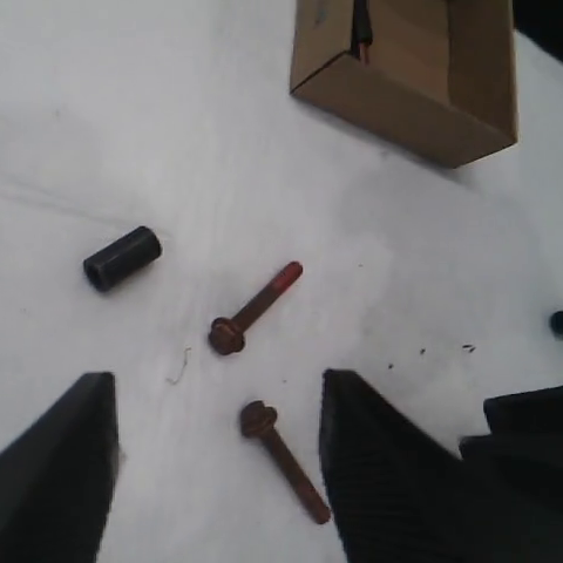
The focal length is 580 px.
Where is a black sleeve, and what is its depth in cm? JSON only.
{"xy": [122, 258], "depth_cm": 26.6}
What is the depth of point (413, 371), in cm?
36.6
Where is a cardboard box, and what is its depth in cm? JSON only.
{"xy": [411, 70], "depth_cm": 42.4}
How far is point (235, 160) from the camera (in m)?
0.331
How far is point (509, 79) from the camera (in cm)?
39.7
